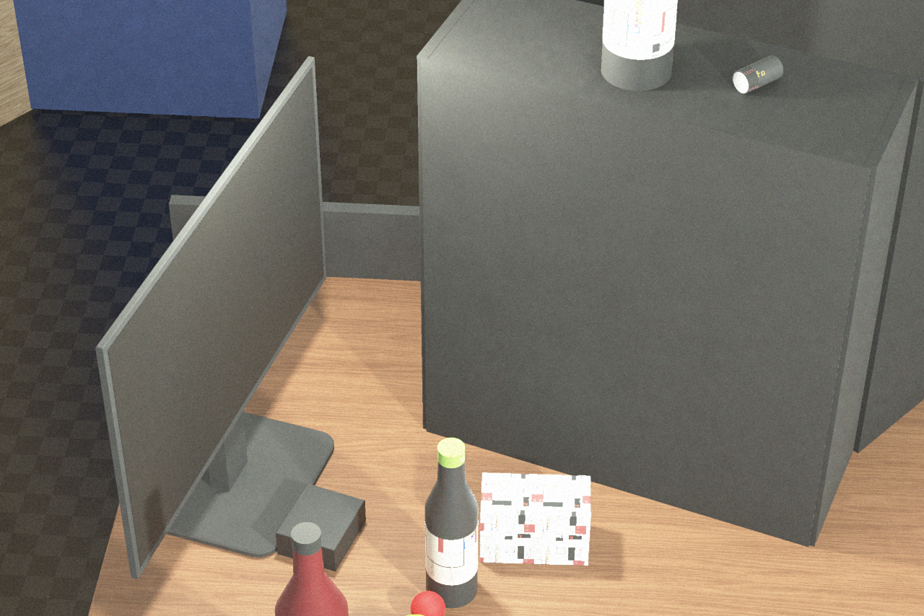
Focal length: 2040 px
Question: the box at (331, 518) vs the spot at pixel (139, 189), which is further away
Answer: spot at pixel (139, 189)

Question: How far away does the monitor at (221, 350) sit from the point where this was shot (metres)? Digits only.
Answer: 2.34

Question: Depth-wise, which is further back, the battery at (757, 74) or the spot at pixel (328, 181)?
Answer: spot at pixel (328, 181)

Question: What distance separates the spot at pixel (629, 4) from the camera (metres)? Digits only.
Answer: 2.11

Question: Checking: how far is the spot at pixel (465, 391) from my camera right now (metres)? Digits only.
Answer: 2.51

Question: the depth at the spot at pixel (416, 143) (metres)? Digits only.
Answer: 4.49

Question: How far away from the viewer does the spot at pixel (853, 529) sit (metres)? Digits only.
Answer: 2.46

